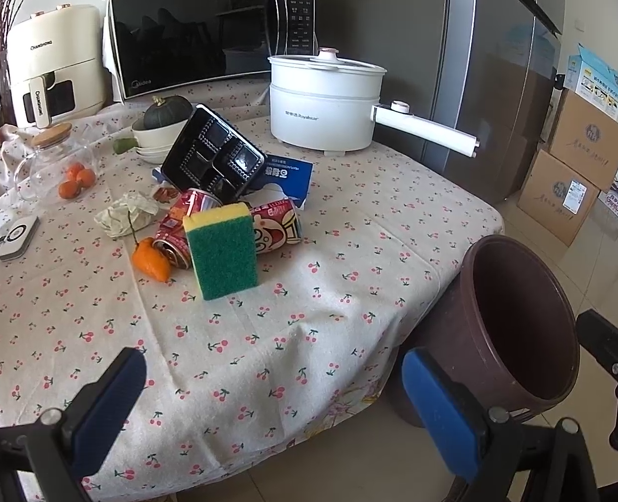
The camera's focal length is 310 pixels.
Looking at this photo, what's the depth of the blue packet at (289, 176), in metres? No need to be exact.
0.38
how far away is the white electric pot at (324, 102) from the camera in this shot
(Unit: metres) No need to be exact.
0.49
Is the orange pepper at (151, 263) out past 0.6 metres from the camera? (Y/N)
N.
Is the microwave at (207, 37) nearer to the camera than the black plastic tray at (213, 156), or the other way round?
black plastic tray
